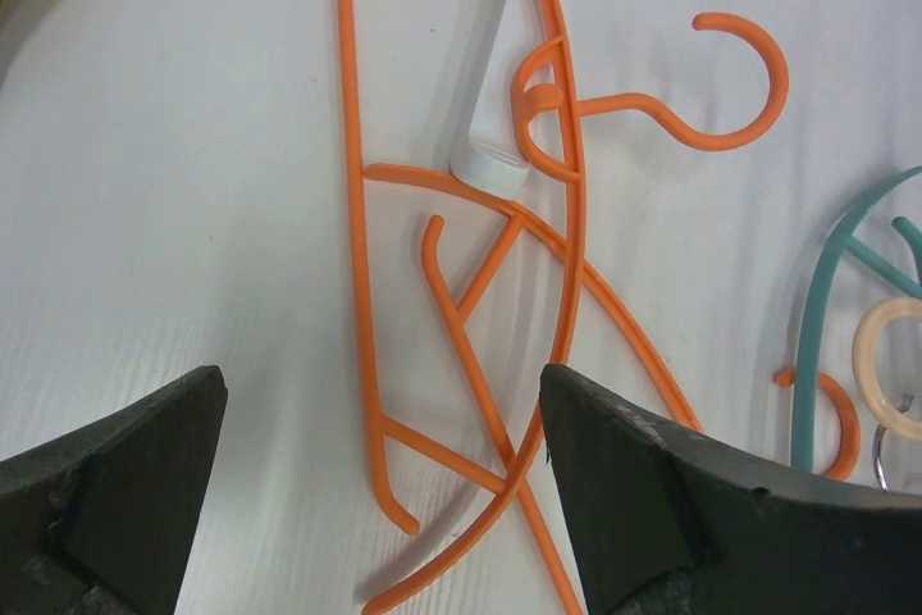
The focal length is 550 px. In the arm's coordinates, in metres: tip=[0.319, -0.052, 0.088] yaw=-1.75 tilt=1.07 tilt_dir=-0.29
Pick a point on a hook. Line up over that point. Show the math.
Hook: at (776, 96)
Going straight down, the gripper lands at: (344, 388)
Gap right in the picture ~ 0.177 m
Gap up in the picture ~ 0.121 m
Picture right, in the arm's axes = (cos(yaw), sin(yaw)) = (cos(-1.75), sin(-1.75)) = (-0.178, -0.984)
Picture up, in the arm's axes = (-sin(yaw), cos(yaw)) = (0.984, -0.178)
Move = gap right * picture right + gap up * picture up = 0.177 * (-0.178, -0.984) + 0.121 * (0.984, -0.178) = (0.088, -0.196) m
Goal = tip + move = (0.319, -0.052) + (0.088, -0.196) = (0.407, -0.248) m
Distance to move = sqrt(0.088**2 + (-0.196)**2) = 0.215 m
Lined up to begin with (within 0.02 m)? 0.215 >= 0.02, so no
